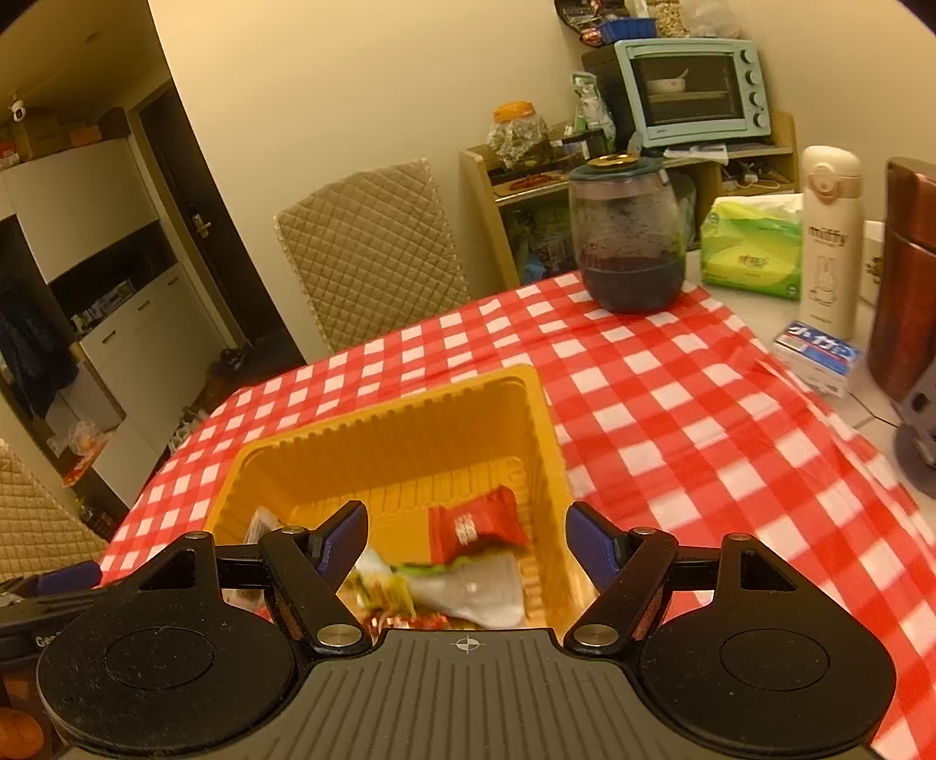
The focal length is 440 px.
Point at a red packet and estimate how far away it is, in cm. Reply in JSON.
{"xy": [485, 521], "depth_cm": 27.4}
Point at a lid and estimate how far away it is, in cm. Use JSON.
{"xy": [518, 109], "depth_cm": 95.3}
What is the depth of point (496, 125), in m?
0.996
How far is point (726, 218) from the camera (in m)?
0.413
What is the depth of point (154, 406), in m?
2.044
